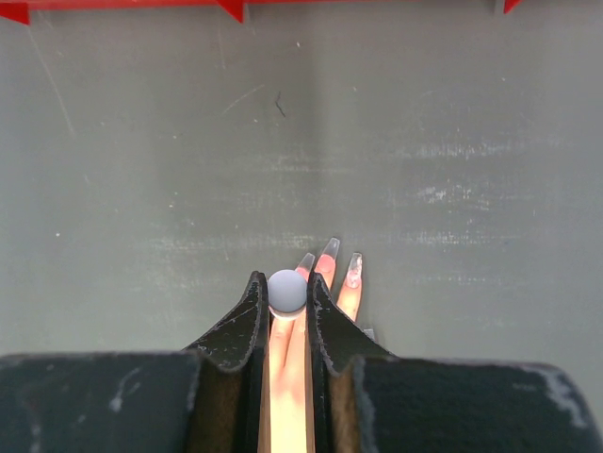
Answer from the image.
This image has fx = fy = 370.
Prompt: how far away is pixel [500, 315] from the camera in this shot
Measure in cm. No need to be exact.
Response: 24 cm.

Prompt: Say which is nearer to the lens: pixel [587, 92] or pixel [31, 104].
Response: Pixel [587, 92].

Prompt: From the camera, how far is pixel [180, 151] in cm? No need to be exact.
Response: 25 cm.

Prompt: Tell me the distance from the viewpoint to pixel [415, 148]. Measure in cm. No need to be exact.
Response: 23 cm.

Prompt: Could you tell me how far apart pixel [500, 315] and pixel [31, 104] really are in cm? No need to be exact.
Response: 36 cm.

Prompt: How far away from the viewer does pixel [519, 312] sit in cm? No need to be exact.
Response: 24 cm.

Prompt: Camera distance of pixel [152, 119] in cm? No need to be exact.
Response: 25 cm.

